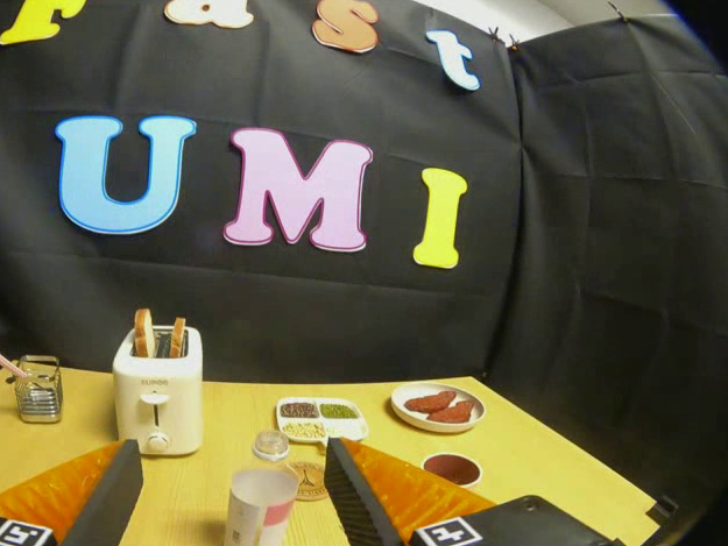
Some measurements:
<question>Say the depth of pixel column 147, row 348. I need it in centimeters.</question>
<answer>Looks like 46.2 centimeters.</answer>
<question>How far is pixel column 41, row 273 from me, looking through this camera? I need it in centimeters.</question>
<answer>57.9 centimeters.</answer>
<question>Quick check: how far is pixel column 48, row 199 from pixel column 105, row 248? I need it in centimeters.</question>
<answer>Approximately 18.4 centimeters.</answer>
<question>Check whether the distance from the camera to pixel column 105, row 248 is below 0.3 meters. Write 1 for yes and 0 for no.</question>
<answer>0</answer>
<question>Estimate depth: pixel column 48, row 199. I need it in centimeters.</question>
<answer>It's roughly 57.8 centimeters from the lens.</answer>
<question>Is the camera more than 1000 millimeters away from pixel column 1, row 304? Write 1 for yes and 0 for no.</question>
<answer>0</answer>
